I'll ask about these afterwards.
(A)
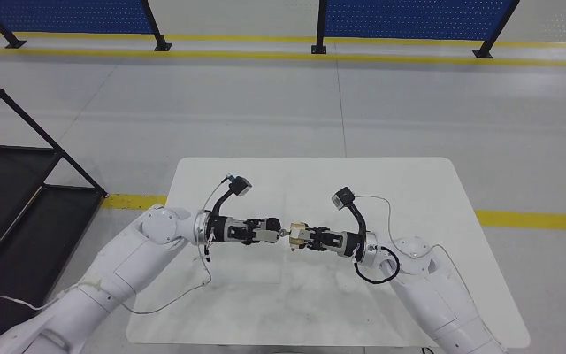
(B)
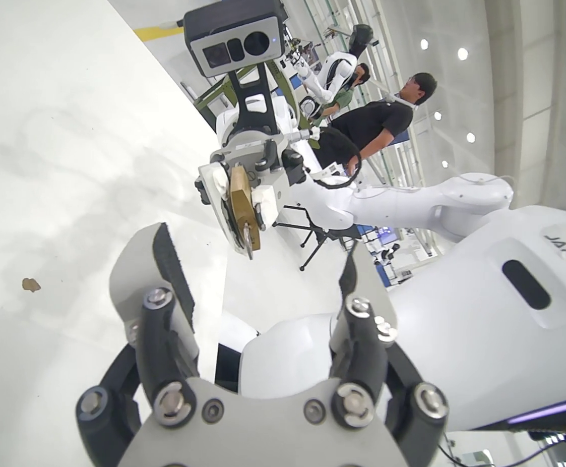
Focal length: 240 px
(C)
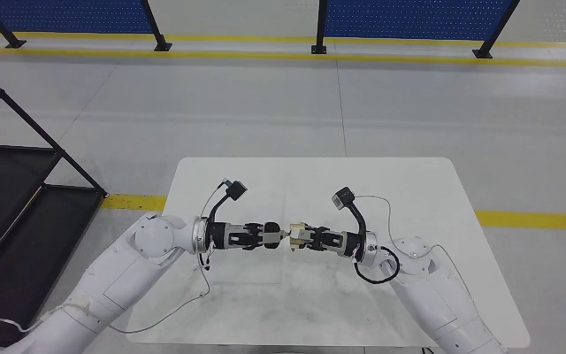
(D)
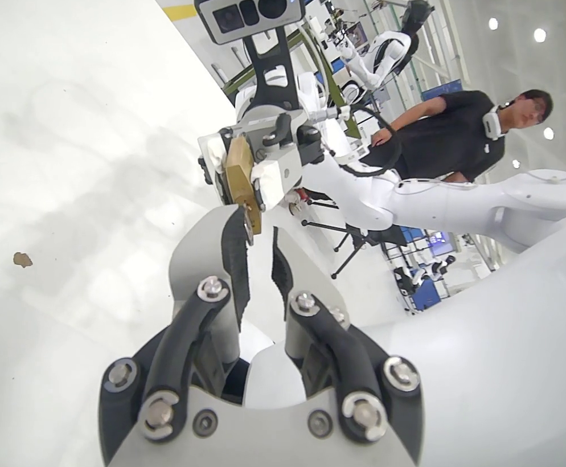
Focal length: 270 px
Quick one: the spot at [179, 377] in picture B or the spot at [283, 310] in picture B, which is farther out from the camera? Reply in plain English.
Between the spot at [283, 310] in picture B and the spot at [179, 377] in picture B, the object deeper in the scene is the spot at [283, 310] in picture B.
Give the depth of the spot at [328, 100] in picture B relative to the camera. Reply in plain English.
The spot at [328, 100] in picture B is at a depth of 225.2 cm.
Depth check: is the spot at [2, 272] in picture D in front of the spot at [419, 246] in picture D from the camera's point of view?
yes
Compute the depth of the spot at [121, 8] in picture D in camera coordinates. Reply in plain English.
The depth of the spot at [121, 8] in picture D is 41.2 cm.
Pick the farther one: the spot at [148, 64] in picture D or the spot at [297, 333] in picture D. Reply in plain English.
Between the spot at [148, 64] in picture D and the spot at [297, 333] in picture D, the object deeper in the scene is the spot at [148, 64] in picture D.
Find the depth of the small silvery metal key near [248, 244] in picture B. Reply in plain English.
In camera coordinates, the small silvery metal key near [248, 244] in picture B has a depth of 14.2 cm.
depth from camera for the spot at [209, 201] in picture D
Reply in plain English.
The spot at [209, 201] in picture D sits 44.7 cm from the camera.
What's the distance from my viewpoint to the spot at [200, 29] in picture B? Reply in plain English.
In camera coordinates, the spot at [200, 29] in picture B has a depth of 15.3 cm.
